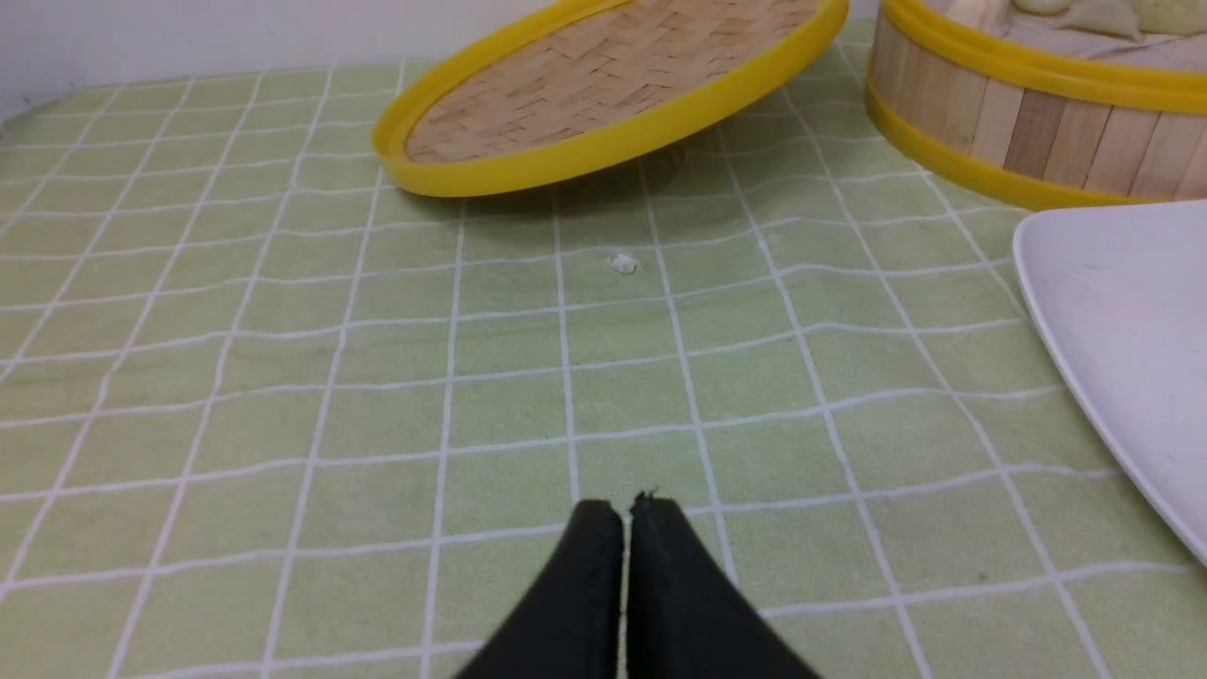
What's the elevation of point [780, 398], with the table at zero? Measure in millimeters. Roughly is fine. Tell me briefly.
It's 0 mm up.

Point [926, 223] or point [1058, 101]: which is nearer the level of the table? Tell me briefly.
It's point [926, 223].

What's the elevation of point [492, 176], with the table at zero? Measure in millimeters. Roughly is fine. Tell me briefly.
It's 46 mm up.

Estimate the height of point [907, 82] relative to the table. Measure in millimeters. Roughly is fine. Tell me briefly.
It's 36 mm up.

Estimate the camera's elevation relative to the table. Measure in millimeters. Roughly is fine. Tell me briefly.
It's 235 mm up.

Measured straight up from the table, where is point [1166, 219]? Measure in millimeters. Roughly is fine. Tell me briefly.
It's 17 mm up.

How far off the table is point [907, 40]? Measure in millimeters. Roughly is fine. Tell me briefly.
Its height is 56 mm.

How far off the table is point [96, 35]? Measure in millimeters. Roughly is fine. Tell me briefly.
Its height is 31 mm.

